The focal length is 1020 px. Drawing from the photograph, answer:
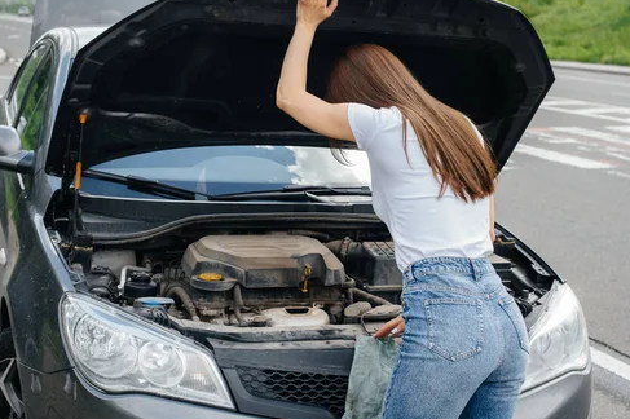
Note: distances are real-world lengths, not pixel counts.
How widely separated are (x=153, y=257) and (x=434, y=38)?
1.32m

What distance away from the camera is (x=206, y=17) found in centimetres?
333

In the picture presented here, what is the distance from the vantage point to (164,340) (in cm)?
287

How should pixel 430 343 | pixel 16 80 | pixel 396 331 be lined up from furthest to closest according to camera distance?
pixel 16 80 → pixel 396 331 → pixel 430 343

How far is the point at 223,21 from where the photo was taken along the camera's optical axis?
3391 millimetres

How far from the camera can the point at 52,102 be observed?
4.11 m

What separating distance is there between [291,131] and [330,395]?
1.62m

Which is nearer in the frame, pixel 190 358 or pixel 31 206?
pixel 190 358

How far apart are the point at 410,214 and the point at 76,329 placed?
1.03m

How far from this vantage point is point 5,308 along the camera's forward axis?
3.57 metres

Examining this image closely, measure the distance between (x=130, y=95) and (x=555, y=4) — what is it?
49.6 m

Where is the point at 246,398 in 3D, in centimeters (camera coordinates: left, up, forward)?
(19, -52, 279)

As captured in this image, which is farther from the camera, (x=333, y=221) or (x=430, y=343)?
(x=333, y=221)

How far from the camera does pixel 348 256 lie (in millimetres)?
3879

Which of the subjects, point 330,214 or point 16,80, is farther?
point 16,80

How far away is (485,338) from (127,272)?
4.97 ft

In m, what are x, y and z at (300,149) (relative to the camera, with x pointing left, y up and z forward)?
(0.06, 0.27, 4.52)

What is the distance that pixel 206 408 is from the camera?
275cm

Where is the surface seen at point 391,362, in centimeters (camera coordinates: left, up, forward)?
(-21, -43, 286)

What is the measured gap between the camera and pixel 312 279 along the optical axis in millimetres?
3648

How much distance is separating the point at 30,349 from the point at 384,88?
4.34 feet

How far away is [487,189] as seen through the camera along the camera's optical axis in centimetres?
262

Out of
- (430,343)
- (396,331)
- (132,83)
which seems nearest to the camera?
(430,343)
